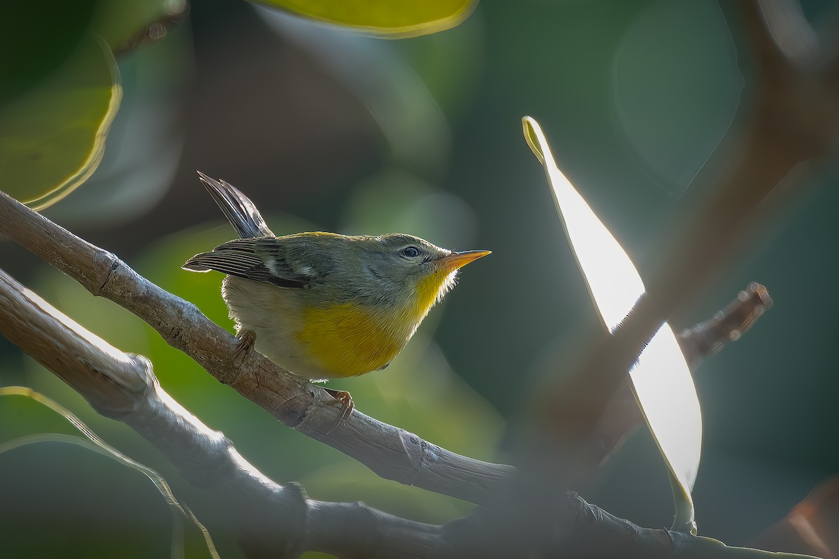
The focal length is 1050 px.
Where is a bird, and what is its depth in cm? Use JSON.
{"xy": [326, 291], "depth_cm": 28.0}
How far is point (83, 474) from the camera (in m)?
0.201
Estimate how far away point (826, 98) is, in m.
0.131
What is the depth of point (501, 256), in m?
0.394
